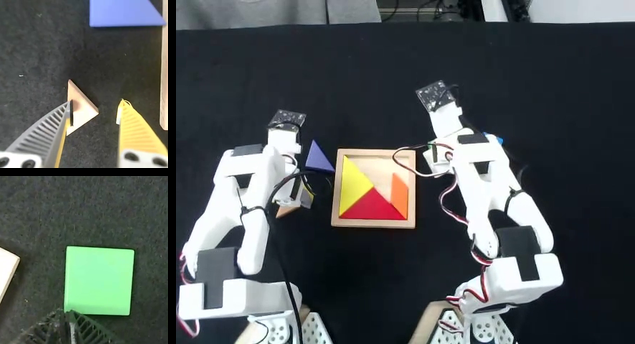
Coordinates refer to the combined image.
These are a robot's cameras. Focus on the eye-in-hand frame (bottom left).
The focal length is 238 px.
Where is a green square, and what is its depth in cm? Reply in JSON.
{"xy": [100, 280], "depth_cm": 12.8}
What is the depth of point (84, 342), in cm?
10.4
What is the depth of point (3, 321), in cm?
13.4
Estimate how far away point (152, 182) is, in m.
0.131
